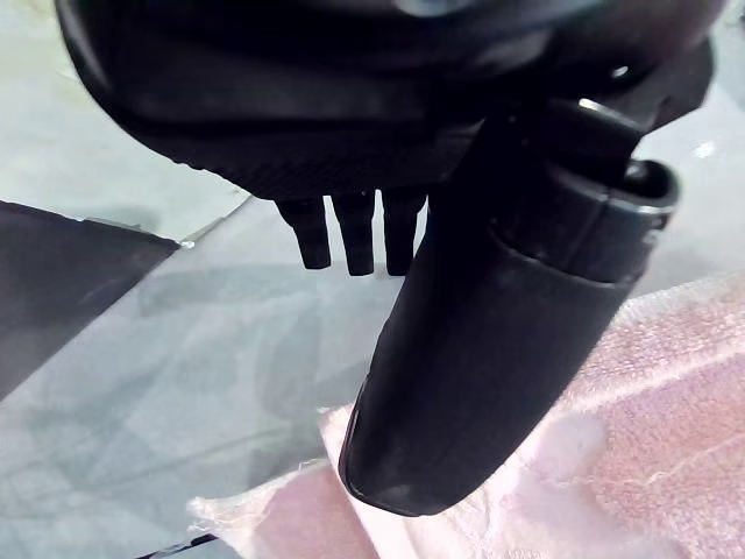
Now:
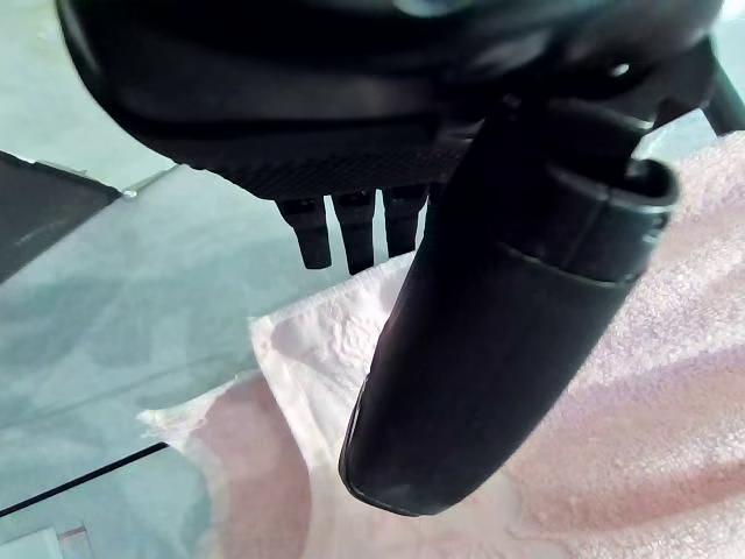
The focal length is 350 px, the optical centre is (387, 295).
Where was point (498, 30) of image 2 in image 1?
on the gripper
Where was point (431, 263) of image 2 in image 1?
on the gripper
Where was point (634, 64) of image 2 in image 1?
on the gripper
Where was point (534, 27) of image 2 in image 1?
on the gripper
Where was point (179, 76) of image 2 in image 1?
on the gripper
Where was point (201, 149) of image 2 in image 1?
on the gripper
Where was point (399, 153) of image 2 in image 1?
on the gripper
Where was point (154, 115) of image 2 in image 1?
on the gripper
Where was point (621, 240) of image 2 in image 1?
on the gripper
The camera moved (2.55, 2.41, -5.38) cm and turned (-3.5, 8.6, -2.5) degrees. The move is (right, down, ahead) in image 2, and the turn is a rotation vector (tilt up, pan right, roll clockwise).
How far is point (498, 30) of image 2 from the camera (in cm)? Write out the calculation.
In image 1: it moves with the camera, so can't triangulate
Depth by eye ≈ 4.1 cm
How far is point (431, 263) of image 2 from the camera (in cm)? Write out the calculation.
In image 1: it moves with the camera, so can't triangulate
Depth by eye ≈ 4.9 cm
